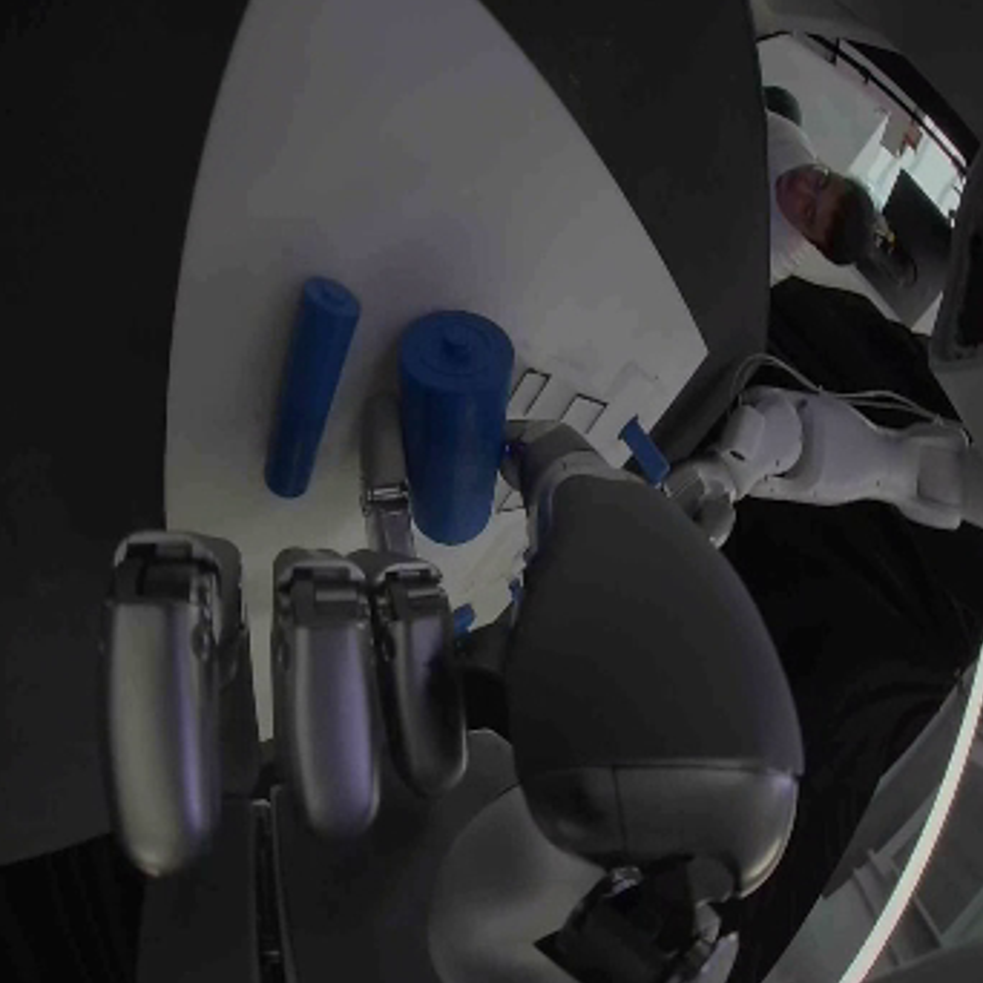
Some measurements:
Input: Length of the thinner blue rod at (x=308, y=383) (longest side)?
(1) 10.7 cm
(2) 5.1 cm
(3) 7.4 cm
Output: 2
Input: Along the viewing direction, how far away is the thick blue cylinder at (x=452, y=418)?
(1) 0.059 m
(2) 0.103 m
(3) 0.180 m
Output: 2
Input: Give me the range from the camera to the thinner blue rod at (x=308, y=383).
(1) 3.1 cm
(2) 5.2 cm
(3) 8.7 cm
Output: 3
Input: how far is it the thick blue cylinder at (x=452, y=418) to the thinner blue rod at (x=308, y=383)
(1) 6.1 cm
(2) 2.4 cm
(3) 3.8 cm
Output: 3
